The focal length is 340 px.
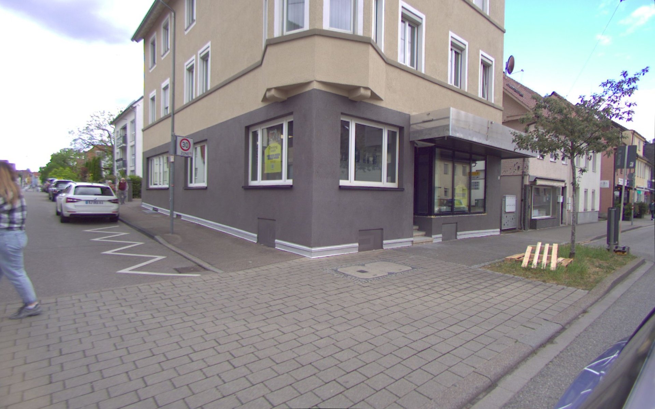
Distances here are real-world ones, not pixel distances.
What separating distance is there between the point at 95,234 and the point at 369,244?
806cm

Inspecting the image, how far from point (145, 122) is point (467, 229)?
17509 mm

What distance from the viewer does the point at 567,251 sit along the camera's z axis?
8.44 metres

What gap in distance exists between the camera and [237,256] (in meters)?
7.57

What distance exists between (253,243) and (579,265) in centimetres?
737

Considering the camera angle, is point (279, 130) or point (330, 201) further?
point (279, 130)

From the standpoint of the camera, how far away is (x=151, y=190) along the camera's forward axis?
18.1 m

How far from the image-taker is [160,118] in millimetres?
16595

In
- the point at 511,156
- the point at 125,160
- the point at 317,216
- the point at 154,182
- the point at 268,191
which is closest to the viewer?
the point at 317,216

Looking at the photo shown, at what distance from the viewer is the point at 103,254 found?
7520 mm

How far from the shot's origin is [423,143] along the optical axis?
34.8ft

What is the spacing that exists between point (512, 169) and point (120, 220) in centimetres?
1747

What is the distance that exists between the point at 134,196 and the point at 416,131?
23.3 m

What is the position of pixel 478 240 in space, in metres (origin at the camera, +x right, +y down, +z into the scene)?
(5.04, 1.24, 11.00)

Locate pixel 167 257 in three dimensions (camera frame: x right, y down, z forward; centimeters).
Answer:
(-350, 122, 760)

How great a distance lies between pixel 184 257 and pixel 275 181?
2834 mm

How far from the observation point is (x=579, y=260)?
7.28 meters

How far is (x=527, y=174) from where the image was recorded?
51.2 feet

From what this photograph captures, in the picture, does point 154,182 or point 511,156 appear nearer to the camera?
point 511,156

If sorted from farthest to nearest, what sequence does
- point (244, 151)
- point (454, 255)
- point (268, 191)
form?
point (244, 151) > point (268, 191) > point (454, 255)

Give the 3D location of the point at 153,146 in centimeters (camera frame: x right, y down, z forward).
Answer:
(-893, -276, 1779)

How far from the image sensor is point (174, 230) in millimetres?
10912

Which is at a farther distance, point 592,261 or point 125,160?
point 125,160
